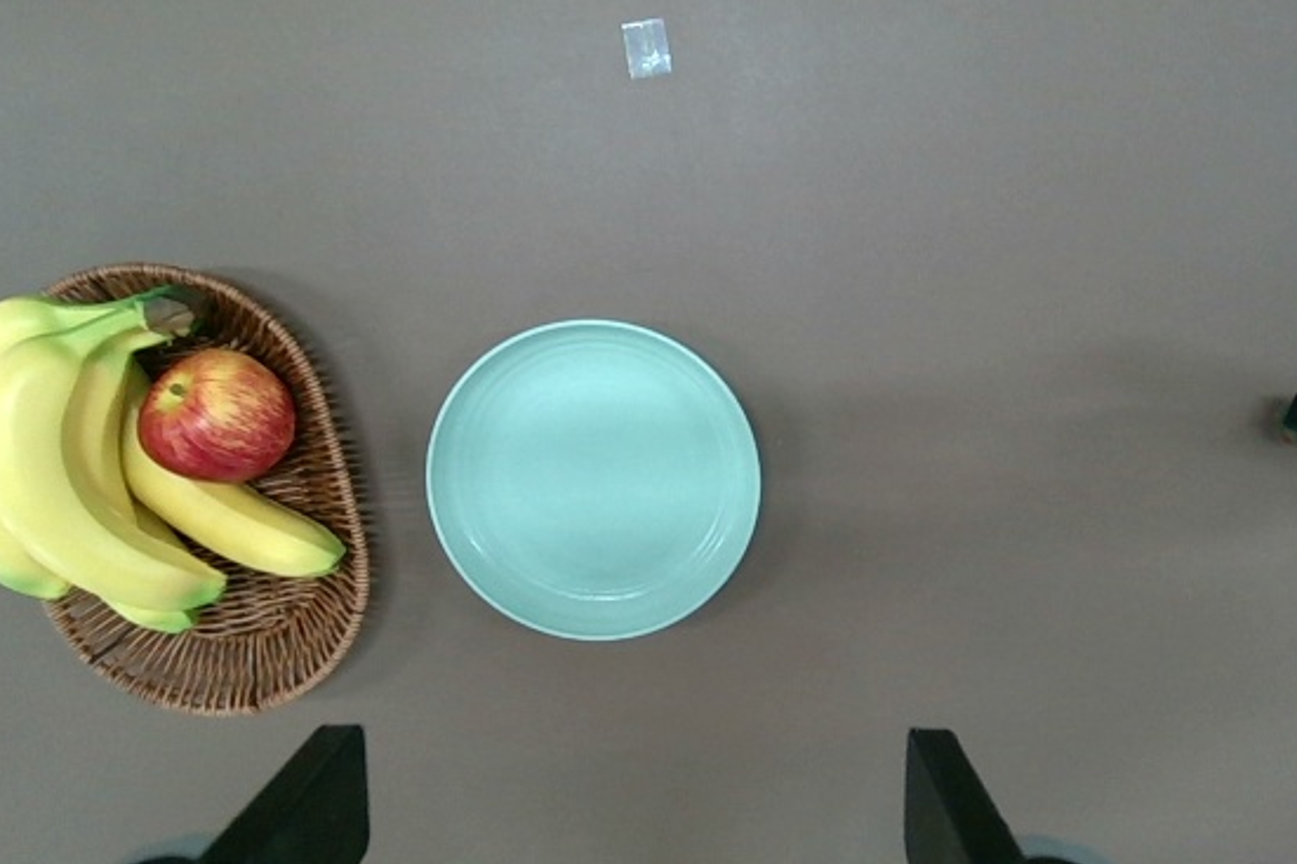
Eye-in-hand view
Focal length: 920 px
Q1. Is the mint-green plate at (x=592, y=453)'s width under 37 centimetres? (Y/N)
A1. Y.

Q2. From where this photo was taken, how far away is the small pale scrap at (x=646, y=38)? A rough figure will do. Say it as you would aloud.
A2. Fifty-one centimetres.

Q3. Distance of the wicker basket at (x=274, y=634) from the lens? A rough figure will do. Say it as you would aloud.
A3. Fifty-eight centimetres.

